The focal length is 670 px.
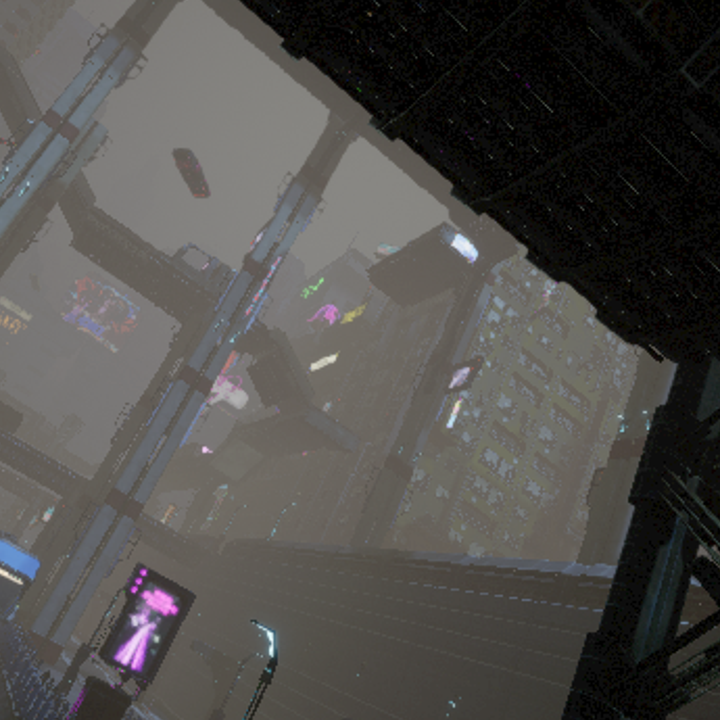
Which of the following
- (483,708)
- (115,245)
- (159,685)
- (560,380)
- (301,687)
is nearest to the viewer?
(483,708)

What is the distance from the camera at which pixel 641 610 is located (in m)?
7.86

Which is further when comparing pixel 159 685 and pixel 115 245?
pixel 115 245

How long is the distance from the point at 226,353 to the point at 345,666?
20408 millimetres

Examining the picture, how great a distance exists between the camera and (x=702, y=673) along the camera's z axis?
24.8 feet

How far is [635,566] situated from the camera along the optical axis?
8.02 metres

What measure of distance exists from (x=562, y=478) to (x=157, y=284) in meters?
45.9

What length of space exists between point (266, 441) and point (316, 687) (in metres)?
38.8

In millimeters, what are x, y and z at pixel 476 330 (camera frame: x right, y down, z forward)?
(10720, -2537, 68620)

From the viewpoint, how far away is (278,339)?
59155 millimetres

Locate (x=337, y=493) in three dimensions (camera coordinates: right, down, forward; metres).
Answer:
(-2.74, 13.92, 68.45)

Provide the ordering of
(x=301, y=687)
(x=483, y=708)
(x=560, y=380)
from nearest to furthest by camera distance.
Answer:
(x=483, y=708) < (x=301, y=687) < (x=560, y=380)

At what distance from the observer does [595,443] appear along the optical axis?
2919 inches

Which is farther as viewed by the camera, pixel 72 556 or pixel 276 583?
pixel 276 583

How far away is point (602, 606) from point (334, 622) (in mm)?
15569

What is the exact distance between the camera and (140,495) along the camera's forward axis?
1490 inches

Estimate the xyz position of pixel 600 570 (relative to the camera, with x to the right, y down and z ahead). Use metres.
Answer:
(8.69, 7.99, 26.32)

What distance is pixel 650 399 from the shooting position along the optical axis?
1388 inches

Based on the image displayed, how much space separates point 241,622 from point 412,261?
33865 mm

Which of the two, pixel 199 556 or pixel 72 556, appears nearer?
pixel 72 556

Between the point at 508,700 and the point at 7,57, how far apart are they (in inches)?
2213

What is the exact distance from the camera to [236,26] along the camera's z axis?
4697 cm

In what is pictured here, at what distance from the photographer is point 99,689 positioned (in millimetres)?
19289
